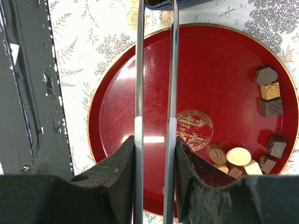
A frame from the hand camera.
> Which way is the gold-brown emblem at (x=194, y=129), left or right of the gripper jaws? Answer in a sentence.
I'd say right.
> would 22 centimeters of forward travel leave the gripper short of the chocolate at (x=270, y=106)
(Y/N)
N
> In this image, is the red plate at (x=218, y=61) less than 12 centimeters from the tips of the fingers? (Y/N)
N
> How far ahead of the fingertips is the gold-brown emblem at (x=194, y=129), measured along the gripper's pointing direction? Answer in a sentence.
I'd say 10.1 centimeters.
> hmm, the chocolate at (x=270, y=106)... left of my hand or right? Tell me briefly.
Going by the photo, right.
